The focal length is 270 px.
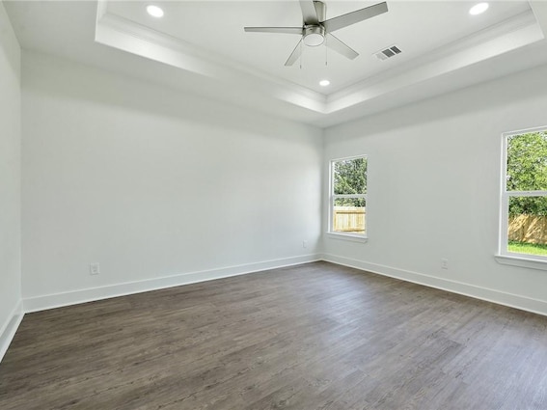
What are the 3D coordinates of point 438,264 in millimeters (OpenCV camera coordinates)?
(2365, 857, 3808)

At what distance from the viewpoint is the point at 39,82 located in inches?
117

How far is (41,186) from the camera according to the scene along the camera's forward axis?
2.97 m

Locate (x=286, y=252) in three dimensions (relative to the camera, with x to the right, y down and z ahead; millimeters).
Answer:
(242, 894, 5079)

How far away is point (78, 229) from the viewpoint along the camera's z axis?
3.18 metres

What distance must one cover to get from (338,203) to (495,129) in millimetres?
2787

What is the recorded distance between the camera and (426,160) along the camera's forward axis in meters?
3.97

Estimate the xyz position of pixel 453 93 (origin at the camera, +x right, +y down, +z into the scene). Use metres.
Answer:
(2.49, -1.55, 3.67)

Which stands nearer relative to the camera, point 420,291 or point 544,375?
point 544,375

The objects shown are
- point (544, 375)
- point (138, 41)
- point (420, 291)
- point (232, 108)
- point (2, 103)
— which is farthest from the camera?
point (232, 108)

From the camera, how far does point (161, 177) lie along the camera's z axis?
146 inches

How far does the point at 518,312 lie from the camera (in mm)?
2973

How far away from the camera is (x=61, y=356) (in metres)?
2.11

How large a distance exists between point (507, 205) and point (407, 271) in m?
1.59

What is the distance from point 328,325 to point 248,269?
7.05 feet

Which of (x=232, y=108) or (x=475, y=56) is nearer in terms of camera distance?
(x=475, y=56)

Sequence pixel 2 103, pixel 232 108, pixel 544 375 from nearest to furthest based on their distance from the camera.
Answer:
pixel 544 375 → pixel 2 103 → pixel 232 108

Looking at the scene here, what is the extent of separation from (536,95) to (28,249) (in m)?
5.85

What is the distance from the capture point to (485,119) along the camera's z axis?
3.36 m

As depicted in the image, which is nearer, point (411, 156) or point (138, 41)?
point (138, 41)

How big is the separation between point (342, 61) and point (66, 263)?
4.18 m

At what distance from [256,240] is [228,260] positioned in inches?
23.8

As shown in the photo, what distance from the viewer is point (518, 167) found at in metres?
3.18
